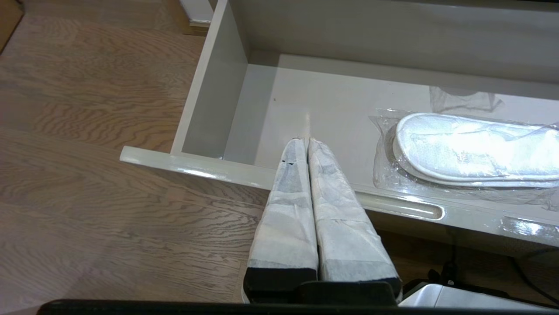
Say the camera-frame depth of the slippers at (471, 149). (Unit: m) 0.454 m.
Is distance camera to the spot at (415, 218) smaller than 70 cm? Yes.
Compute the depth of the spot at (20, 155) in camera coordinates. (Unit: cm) 109.5 cm.
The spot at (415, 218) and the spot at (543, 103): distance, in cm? 39.1 cm.
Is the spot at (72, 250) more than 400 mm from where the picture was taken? Yes.
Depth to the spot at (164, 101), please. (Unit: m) 1.047 m.
